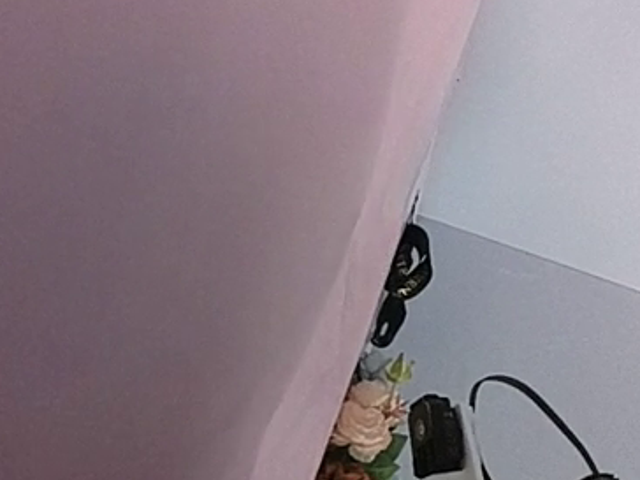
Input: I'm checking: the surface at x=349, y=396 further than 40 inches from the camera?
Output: No.
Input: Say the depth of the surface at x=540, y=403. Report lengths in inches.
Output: 33.9 inches.
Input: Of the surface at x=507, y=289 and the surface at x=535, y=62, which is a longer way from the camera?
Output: The surface at x=507, y=289.
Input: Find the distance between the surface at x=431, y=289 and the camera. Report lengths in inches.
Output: 37.4 inches.
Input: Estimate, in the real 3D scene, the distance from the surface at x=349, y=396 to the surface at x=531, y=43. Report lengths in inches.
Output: 16.6 inches.
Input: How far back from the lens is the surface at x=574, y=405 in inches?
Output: 33.7 inches.
